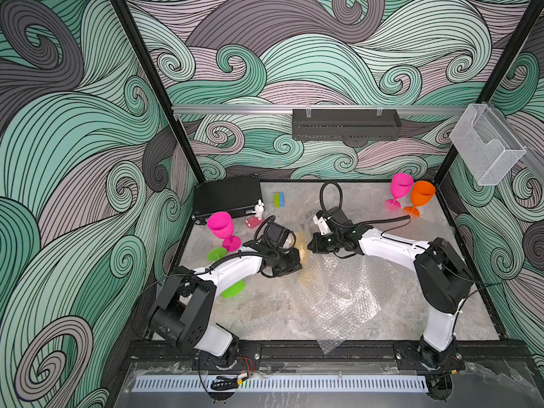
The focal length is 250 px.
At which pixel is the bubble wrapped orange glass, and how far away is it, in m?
(422, 192), 0.979 m
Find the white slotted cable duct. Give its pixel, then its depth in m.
(410, 383), 0.710 m
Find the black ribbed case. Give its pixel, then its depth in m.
(239, 194), 1.197 m
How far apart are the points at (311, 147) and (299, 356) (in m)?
0.81
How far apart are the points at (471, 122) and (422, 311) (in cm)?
68.1
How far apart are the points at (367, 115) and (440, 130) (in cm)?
35.0
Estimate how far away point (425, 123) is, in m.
1.03
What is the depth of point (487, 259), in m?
0.94
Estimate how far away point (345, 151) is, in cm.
117.2
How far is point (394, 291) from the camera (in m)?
0.88
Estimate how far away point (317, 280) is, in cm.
80.3
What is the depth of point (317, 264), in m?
0.85
